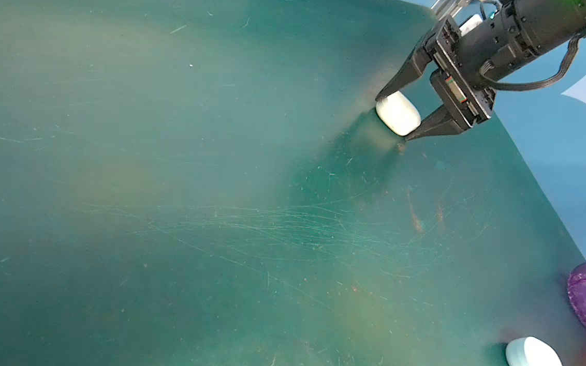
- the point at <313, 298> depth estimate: 302 mm.
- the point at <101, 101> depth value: 294 mm.
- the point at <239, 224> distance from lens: 302 mm.
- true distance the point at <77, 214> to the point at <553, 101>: 737 mm.
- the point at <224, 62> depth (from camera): 394 mm.
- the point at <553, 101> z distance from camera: 656 mm.
